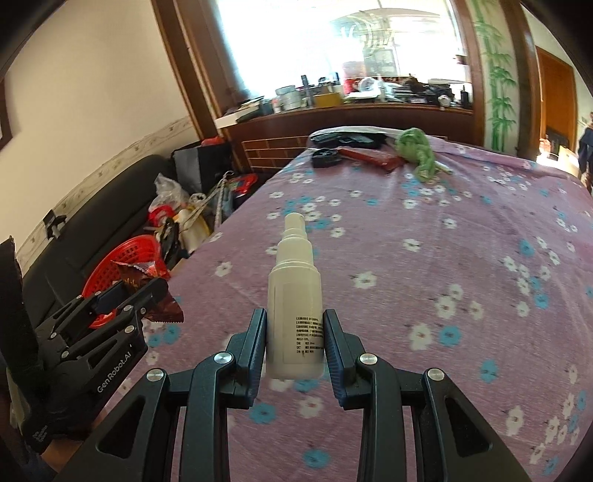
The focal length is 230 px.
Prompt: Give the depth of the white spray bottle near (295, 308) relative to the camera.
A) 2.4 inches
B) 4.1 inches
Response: B

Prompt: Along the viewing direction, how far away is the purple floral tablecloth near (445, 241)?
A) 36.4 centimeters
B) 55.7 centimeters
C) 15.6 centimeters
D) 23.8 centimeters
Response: D

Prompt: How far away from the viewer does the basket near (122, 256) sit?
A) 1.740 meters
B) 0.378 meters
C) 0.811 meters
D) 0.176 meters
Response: B

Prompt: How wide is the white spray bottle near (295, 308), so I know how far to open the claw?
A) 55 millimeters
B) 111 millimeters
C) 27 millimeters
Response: C

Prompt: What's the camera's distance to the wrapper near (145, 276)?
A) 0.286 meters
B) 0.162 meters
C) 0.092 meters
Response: B

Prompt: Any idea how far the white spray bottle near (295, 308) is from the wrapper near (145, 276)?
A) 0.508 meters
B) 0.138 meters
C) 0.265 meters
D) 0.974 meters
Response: B

